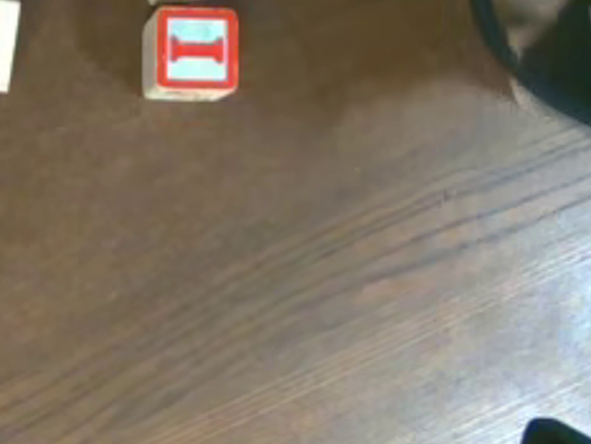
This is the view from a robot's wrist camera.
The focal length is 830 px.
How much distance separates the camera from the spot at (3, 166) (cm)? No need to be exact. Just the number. 30
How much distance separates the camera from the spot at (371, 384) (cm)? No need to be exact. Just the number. 35
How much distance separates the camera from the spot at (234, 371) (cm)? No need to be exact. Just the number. 33
